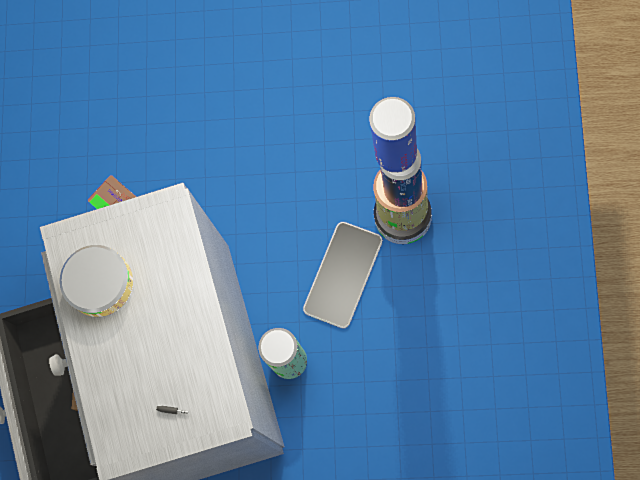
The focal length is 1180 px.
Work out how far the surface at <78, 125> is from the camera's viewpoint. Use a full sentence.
The z-distance from the camera to the surface at <78, 125> is 1.85 meters.
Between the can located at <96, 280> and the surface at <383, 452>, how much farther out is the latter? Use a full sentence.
The surface at <383, 452> is more remote from the camera than the can located at <96, 280> by 0.25 meters.
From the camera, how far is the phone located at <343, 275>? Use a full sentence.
The camera is separated from the phone located at <343, 275> by 1.74 meters.
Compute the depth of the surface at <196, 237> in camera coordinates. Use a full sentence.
Measured from the camera, the surface at <196, 237> is 1.47 meters away.
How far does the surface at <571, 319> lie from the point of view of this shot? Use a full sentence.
The distance between the lens and the surface at <571, 319> is 1.70 meters.
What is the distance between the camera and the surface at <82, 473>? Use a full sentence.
The distance from the camera to the surface at <82, 473> is 1.70 meters.
